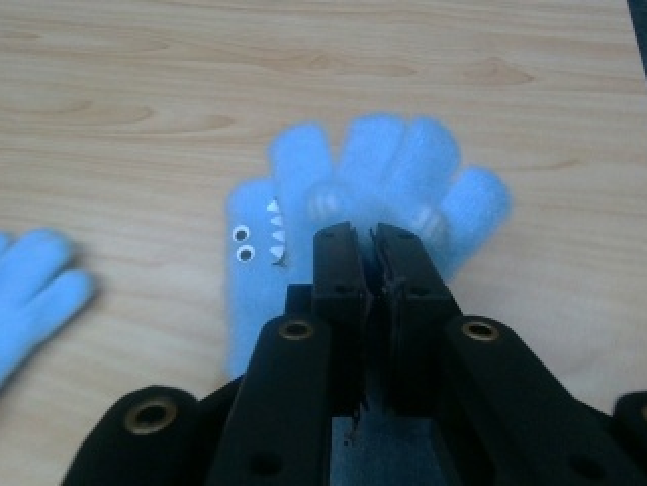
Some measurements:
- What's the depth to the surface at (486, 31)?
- Approximately 27.8 cm.
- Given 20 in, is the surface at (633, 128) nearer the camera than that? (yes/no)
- Yes.
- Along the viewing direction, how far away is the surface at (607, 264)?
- Approximately 18.7 cm.
